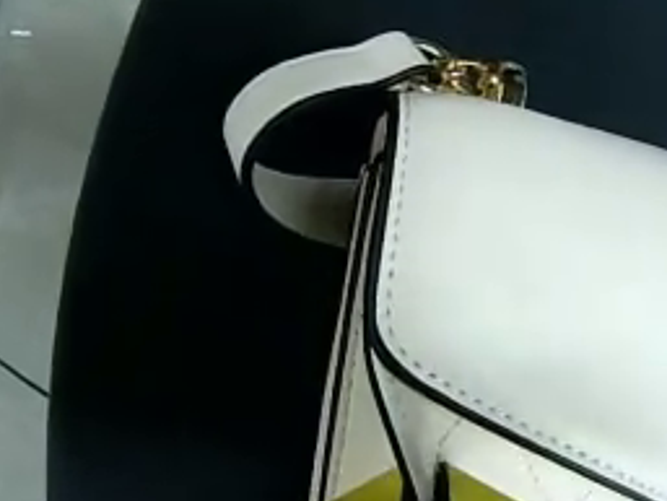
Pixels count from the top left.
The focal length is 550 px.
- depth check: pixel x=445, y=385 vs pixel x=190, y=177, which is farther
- pixel x=190, y=177
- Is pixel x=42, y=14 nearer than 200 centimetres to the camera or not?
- yep
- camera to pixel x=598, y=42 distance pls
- 16.1 centimetres
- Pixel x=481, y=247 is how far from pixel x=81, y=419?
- 11.9 centimetres
